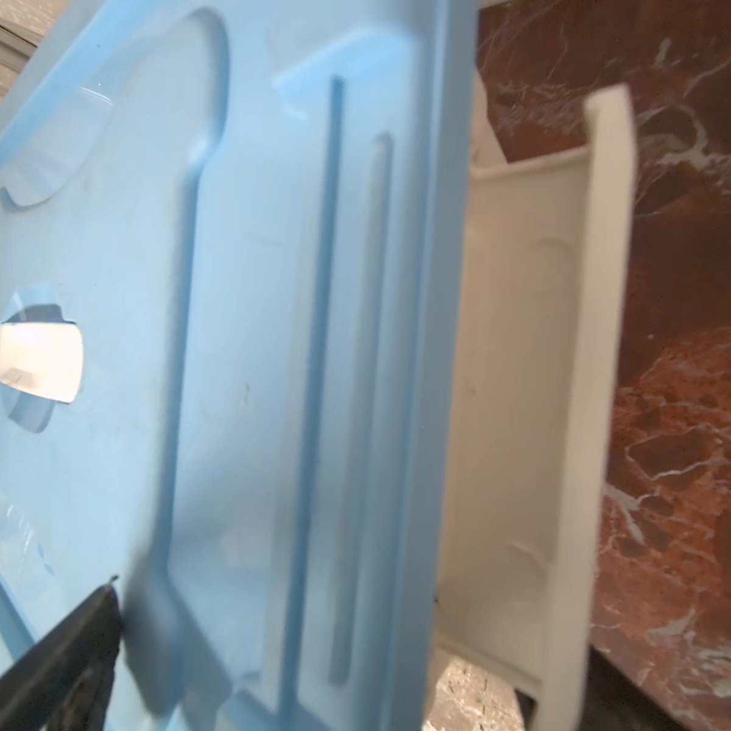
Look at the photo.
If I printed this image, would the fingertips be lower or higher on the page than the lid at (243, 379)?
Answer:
lower
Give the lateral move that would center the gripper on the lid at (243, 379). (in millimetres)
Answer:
left 10 mm
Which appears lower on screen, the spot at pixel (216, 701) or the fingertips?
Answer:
the spot at pixel (216, 701)
